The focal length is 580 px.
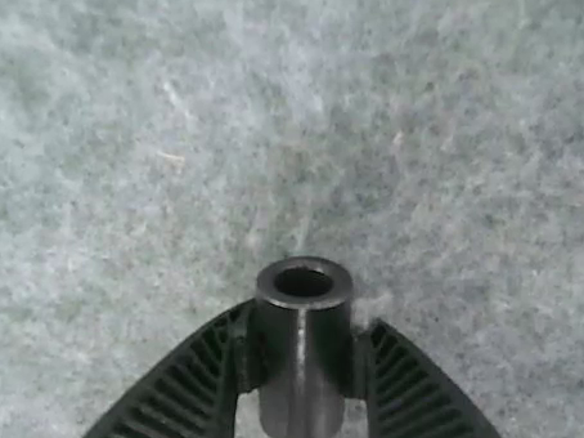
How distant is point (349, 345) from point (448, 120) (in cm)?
5.4

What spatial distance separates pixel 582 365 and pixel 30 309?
0.421ft

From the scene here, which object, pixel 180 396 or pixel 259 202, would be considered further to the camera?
pixel 259 202

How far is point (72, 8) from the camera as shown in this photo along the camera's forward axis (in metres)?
0.131

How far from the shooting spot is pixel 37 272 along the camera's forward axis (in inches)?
5.43

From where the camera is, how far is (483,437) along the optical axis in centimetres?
8.6

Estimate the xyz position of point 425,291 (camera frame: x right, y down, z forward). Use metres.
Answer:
(0.031, 0.017, 0.131)

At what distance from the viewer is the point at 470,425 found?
0.089 m

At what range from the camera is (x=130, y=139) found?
133mm

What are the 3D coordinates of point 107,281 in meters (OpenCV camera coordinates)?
(-0.042, 0.014, 0.137)

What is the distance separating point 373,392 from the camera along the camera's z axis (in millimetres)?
102

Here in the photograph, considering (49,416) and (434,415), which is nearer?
(434,415)

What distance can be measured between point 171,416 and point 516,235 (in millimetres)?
82

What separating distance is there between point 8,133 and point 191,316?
57mm

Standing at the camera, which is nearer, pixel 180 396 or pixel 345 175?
pixel 180 396

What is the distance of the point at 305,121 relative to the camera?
0.424ft

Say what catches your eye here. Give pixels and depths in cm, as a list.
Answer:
- black sleeve (305, 363): 11.1 cm

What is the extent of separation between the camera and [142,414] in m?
0.095
